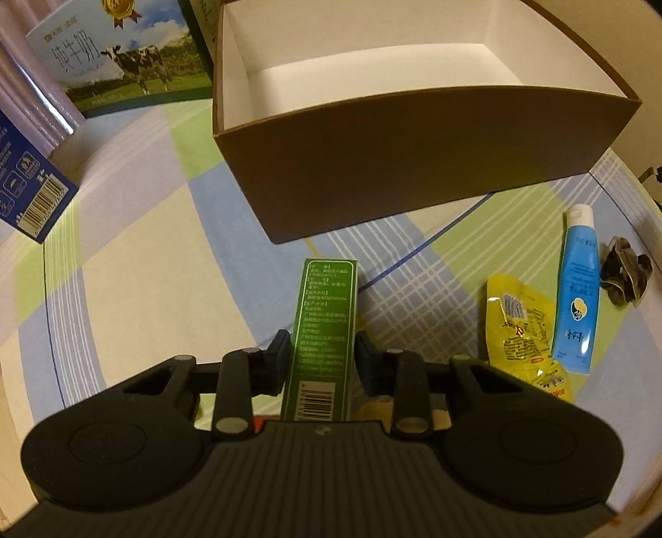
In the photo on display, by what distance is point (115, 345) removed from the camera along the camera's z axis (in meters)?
0.215

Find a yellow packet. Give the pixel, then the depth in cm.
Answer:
(519, 318), 17.4 cm

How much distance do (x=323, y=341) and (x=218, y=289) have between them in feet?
0.390

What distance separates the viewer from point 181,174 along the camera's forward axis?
0.893 feet

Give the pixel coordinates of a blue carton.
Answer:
(29,186)

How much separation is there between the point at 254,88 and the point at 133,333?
28.3 cm

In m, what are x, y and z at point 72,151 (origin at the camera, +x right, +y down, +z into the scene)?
(-0.373, -0.166, 0.322)

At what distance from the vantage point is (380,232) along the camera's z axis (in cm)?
23.0

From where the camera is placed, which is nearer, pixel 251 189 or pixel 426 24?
pixel 251 189

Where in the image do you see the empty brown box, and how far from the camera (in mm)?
[413, 174], 186 mm

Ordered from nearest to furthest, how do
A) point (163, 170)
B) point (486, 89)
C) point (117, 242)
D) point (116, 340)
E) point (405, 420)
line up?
point (405, 420)
point (486, 89)
point (116, 340)
point (117, 242)
point (163, 170)

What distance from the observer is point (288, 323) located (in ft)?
0.696

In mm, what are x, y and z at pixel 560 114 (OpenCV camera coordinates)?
(157, -99, 142)

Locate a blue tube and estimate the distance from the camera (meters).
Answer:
[577, 285], 0.184 meters

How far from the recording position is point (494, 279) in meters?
0.179

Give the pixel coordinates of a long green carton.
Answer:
(325, 331)

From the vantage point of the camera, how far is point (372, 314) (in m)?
0.209

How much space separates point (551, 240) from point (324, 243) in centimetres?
19.6

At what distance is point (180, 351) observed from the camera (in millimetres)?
211

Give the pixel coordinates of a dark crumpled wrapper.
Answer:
(624,277)

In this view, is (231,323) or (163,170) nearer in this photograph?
(231,323)

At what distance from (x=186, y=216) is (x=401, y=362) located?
0.228 metres

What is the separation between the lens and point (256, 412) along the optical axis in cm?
18.9
